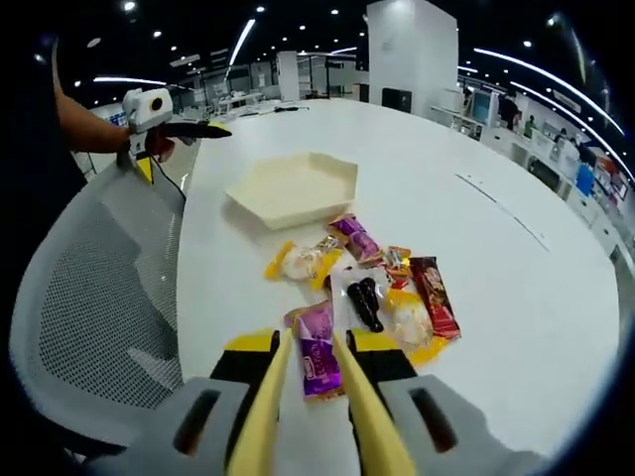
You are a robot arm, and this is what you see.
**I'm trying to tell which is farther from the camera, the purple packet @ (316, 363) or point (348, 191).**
point (348, 191)

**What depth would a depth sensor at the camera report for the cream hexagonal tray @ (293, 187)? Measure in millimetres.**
344 millimetres

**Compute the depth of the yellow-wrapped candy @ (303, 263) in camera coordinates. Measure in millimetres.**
205 millimetres

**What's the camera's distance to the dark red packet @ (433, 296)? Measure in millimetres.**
173 millimetres

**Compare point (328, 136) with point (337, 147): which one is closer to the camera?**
point (337, 147)

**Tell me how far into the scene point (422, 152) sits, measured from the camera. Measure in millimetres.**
493 millimetres

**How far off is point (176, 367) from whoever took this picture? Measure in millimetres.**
144 millimetres

